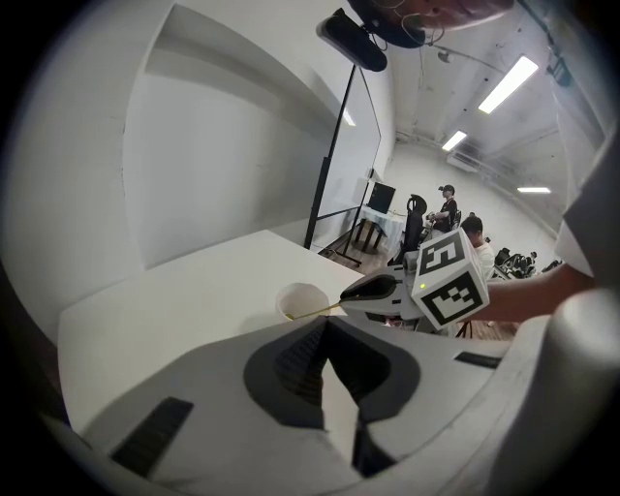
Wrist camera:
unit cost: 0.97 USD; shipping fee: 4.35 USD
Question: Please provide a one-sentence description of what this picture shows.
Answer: A fisheye view from a gripper shows a white table with a pale cup on it, a second gripper bearing a cube with black-and-white markers, and people in a bright room in the background.

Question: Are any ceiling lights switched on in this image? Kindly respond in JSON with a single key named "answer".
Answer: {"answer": "yes"}

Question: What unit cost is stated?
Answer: The stated unit cost is 0.97 USD.

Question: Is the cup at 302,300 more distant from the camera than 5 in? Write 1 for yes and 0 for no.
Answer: 1

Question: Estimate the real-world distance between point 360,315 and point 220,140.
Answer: About 27.9 in.

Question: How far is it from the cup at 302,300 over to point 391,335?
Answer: About 9.5 in.

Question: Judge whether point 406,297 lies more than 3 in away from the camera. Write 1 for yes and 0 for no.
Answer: 1

